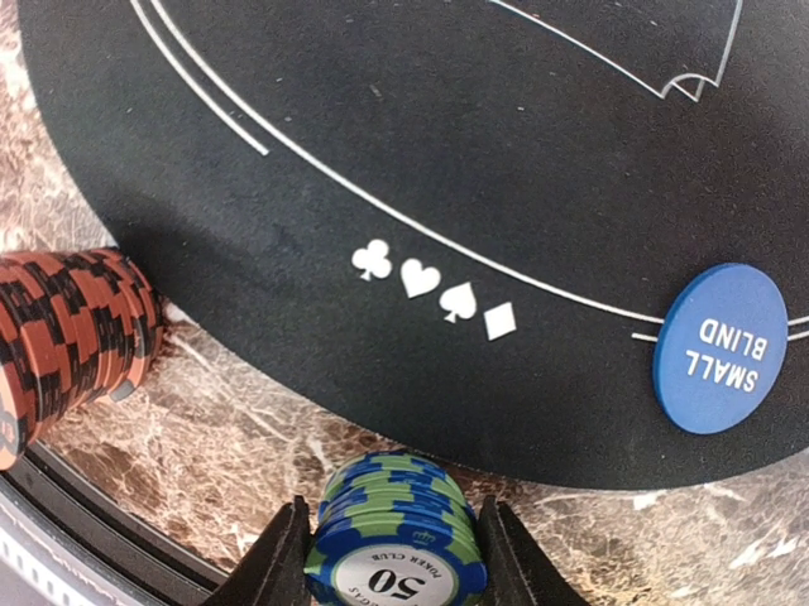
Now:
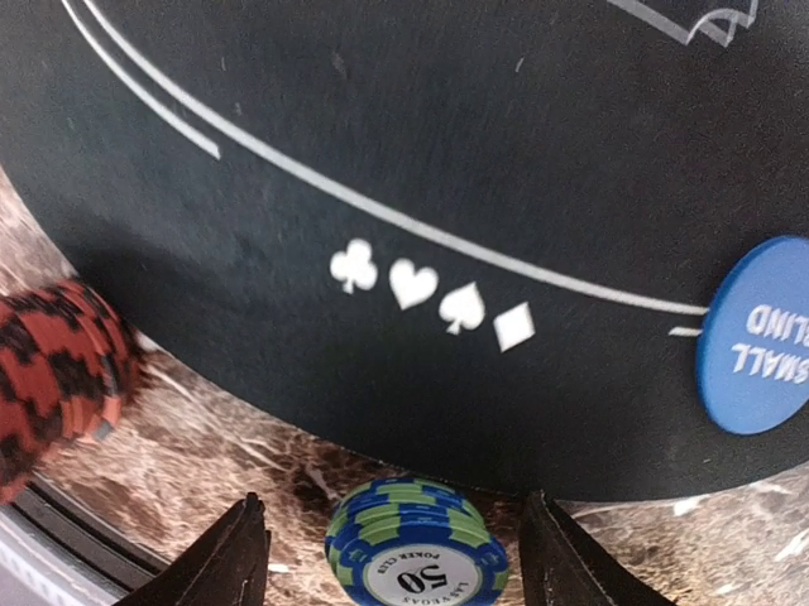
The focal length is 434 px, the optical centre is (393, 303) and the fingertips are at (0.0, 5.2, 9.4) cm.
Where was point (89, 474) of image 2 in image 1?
[91, 440]
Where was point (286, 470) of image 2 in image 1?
[288, 440]
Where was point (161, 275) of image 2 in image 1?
[199, 253]
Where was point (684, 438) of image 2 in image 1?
[642, 433]
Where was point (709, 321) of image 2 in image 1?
[665, 329]
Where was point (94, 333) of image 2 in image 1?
[131, 298]
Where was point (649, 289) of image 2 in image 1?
[613, 299]
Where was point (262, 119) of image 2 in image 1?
[307, 130]
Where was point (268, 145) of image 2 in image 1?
[310, 152]
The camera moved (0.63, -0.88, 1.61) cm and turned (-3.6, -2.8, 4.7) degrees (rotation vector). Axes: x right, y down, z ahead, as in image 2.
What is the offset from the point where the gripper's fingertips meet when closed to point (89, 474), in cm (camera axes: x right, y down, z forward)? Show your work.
Match in image 1: (91, 440)
Lens distortion: too large to triangulate
Estimated depth: about 11.0 cm
Right of the camera: about -9.9 cm
Down from the camera: about 5.6 cm
From the fingertips = (right, down, depth) - fingertips = (-9.9, 5.6, 11.0) - (0.0, 5.2, 9.4) = (-9.9, 0.4, 1.6) cm
Would the fingertips close on that exact spot? no
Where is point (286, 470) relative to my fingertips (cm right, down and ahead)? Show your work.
Match in image 1: (288, 440)
Lens distortion: small
Corrected for the turn = (288, 440) rotated by (3.6, 2.8, -4.7) degrees = (322, 416)
Shift in y = 416 - 470 = -54 px
Pixels from centre = 416 - 303 = 113 px
Depth = (focal length * move down - pixels from centre * move ahead) / shift = (434 * (-0.88) - 113 * 1.61) / (-54) = (-381.92 - 181.93) / (-54) = -563.85 / (-54) = 10.4 cm
Right of the camera: about -2.8 cm
Down from the camera: about 4.3 cm
From the fingertips = (right, down, depth) - fingertips = (-2.8, 4.3, 10.4) - (0.0, 5.2, 9.4) = (-2.8, -0.9, 1.0) cm
Would the fingertips close on that exact spot? maybe
